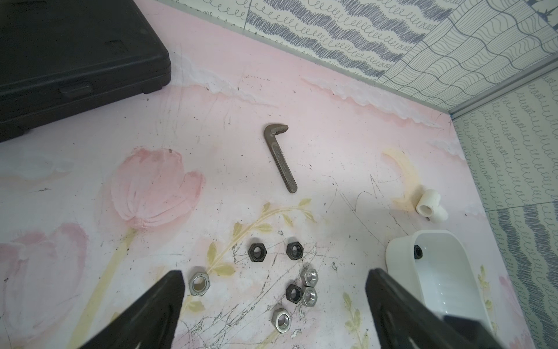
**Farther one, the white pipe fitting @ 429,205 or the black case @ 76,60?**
I think the white pipe fitting.

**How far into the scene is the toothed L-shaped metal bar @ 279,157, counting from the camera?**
It's 382 mm away.

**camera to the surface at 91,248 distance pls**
244 mm, roughly.

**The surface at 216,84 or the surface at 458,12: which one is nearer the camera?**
The surface at 216,84 is in front.

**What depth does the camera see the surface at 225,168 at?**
Maybe 344 mm.

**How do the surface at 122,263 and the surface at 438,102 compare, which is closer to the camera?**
The surface at 122,263, it seems.

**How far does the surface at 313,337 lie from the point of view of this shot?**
Approximately 306 mm.

